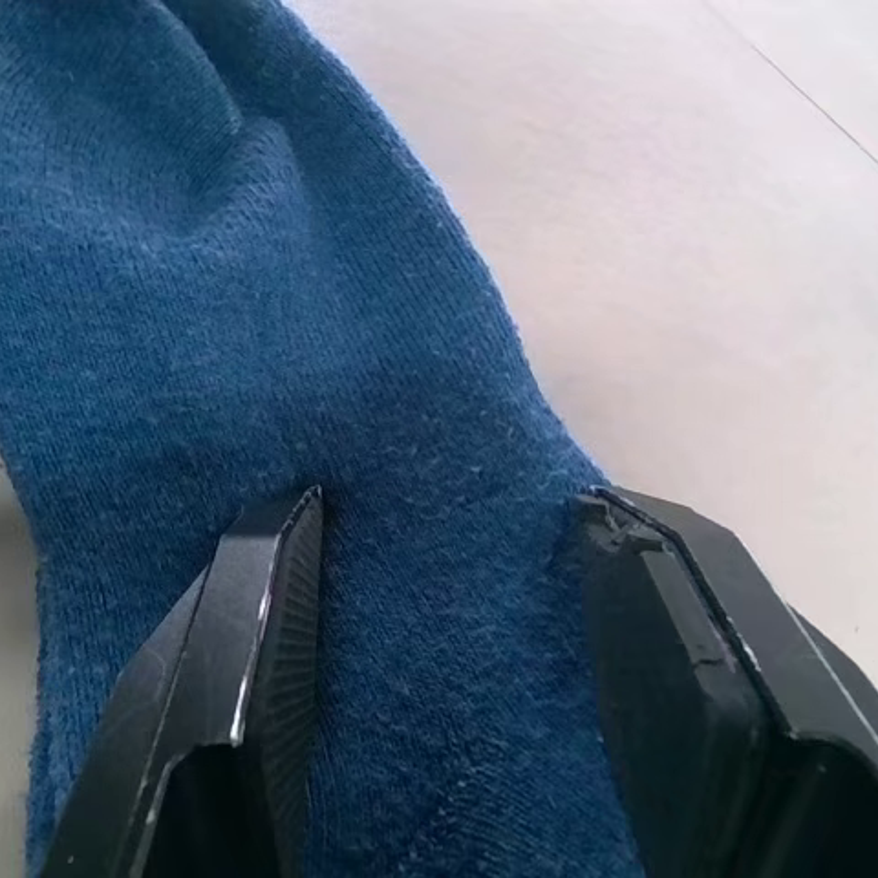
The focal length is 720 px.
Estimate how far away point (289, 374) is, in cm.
10.2
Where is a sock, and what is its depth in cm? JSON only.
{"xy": [227, 302], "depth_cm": 10.3}
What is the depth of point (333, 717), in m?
0.086
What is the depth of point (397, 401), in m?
0.102
